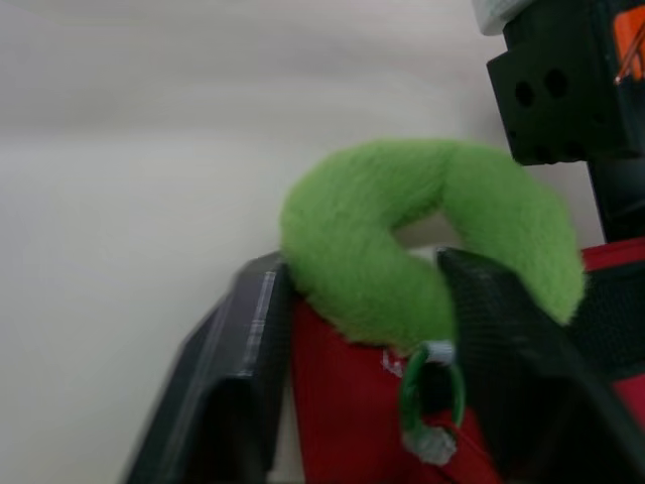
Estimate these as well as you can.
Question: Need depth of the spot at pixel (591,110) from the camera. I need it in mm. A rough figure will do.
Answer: 91 mm

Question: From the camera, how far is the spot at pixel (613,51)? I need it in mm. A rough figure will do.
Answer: 83 mm

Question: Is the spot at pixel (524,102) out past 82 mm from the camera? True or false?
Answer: true

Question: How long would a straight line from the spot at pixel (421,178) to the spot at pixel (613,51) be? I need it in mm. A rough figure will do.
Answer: 48 mm

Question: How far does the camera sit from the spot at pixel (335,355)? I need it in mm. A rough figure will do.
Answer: 94 mm

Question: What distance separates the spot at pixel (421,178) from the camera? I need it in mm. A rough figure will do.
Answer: 102 mm

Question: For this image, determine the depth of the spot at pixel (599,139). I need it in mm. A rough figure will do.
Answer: 91 mm

